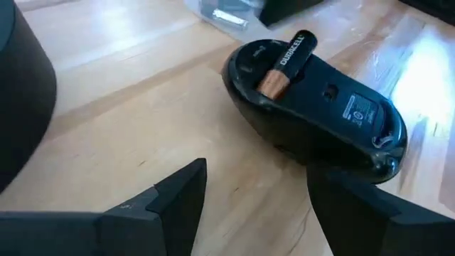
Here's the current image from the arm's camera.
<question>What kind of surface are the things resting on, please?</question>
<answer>A light wooden surface</answer>
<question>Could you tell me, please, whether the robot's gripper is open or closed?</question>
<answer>The gripper is open, with a gap between its two fingers.</answer>
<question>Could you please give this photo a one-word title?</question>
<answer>Battery</answer>
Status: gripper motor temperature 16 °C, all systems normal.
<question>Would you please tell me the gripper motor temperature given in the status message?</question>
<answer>16 °C</answer>
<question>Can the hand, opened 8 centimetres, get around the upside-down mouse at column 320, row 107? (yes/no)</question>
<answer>Yes</answer>
